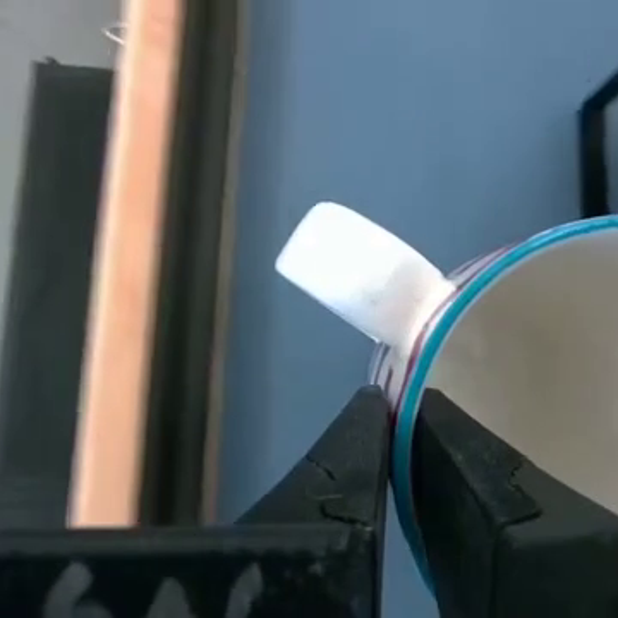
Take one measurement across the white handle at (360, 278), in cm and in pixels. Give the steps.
Physical size ≈ 1.8 cm
Edges: (337, 313), (391, 234)
Size in the image = √((391 - 337)² + (313 - 234)²) = 96 px
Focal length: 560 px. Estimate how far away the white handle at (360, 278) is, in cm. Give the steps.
Depth = focal length × physical size / size in the image = 560 × 1.8 / 96 = 10.5 cm
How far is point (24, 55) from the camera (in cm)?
82.5
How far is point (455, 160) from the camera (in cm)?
21.2
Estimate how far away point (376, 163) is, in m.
0.208
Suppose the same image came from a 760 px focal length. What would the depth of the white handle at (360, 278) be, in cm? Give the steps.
Depth = focal length × physical size / size in the image = 760 × 1.8 / 96 = 14.2 cm
